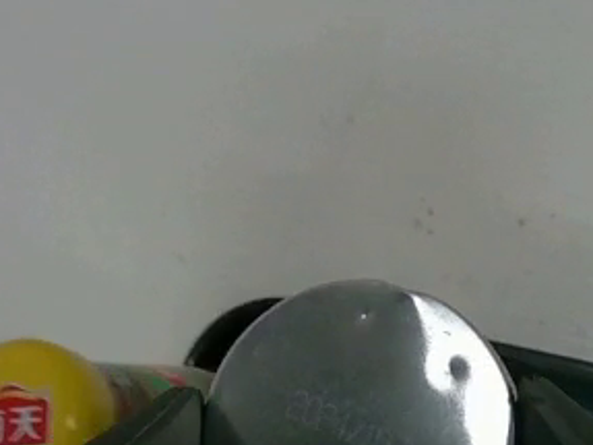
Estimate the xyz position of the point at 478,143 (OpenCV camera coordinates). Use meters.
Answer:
(0.081, -0.035, 0.358)

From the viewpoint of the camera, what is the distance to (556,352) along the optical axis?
0.317m

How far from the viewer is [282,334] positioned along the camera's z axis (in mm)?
154

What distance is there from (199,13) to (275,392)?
0.305 meters

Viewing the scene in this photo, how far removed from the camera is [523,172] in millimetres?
347

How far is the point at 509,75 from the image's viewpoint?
36.5cm

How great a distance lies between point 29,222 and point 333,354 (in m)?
0.290

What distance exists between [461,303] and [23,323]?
0.664ft

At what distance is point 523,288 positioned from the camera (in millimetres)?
330

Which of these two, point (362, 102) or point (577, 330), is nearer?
point (577, 330)

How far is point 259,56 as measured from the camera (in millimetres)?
403

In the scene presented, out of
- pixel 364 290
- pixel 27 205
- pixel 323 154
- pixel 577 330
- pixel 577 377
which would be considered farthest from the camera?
pixel 27 205

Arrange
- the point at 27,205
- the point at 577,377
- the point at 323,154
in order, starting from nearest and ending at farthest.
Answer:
1. the point at 577,377
2. the point at 323,154
3. the point at 27,205

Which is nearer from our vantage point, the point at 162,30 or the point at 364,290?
the point at 364,290

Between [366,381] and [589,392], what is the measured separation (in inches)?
7.15

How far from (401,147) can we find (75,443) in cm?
24.1

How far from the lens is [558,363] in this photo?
0.965 feet

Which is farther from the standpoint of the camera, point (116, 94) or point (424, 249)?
point (116, 94)

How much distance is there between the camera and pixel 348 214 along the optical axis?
36.3 cm

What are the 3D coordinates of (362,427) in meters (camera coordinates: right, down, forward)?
(0.012, 0.037, 0.145)

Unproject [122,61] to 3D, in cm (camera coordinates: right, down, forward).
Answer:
(-8.5, -7.9, 42.4)

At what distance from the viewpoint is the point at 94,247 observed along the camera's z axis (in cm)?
39.2
